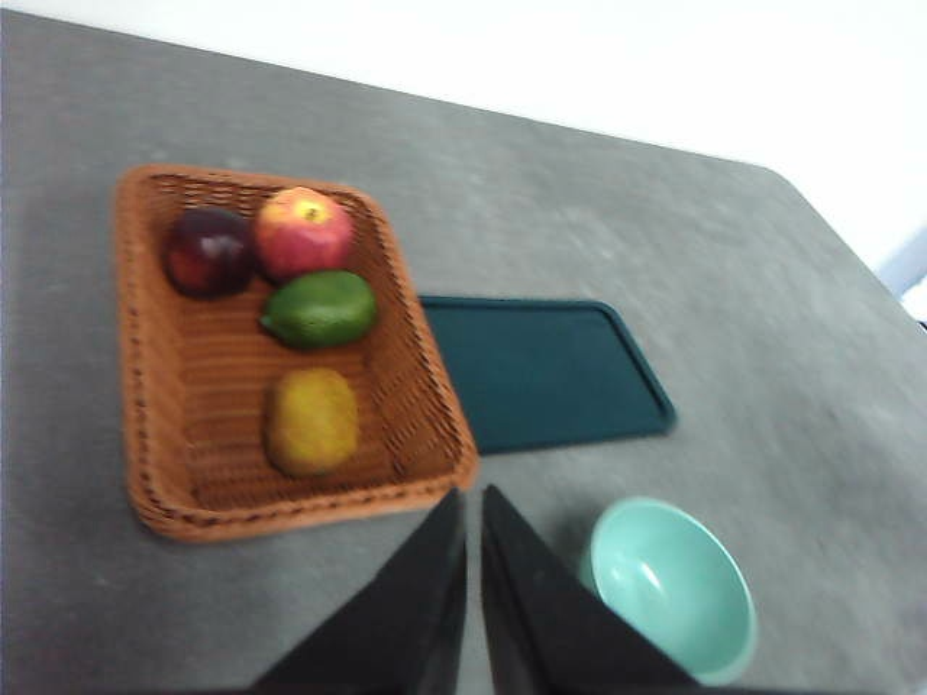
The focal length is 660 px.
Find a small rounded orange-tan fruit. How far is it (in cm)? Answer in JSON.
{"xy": [309, 422], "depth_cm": 39.5}
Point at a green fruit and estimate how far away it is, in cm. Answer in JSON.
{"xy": [322, 307], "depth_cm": 45.7}
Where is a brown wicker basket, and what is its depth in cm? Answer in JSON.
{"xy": [157, 477], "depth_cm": 33.2}
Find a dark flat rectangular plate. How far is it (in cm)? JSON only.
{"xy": [545, 372], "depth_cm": 59.1}
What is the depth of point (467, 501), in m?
0.473
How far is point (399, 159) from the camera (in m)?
0.729
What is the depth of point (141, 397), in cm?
35.9
